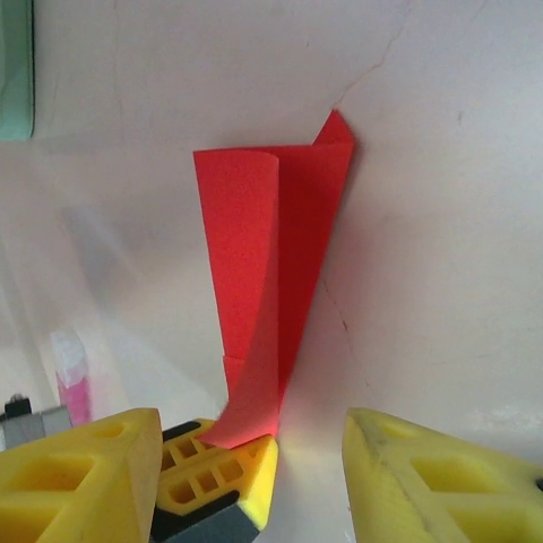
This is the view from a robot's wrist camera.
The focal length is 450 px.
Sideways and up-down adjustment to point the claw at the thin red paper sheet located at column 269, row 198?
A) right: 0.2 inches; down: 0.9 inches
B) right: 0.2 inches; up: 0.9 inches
B
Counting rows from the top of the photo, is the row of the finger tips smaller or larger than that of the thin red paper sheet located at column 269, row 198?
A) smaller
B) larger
B
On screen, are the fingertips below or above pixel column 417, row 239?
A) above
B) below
B
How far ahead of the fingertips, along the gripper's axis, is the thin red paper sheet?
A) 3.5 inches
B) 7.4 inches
A
